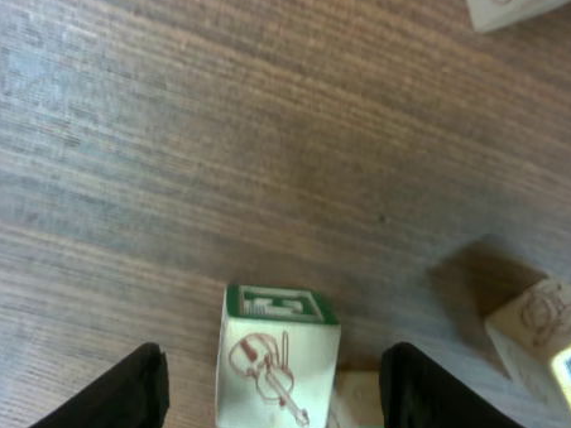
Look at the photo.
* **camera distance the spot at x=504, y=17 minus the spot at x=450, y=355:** -2.4 centimeters
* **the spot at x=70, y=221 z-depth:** 12.1 centimeters
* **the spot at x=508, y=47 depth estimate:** 13.3 centimeters
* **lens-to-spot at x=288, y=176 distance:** 12.8 centimeters
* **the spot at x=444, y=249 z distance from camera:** 13.8 centimeters
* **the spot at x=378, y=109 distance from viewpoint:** 13.0 centimeters
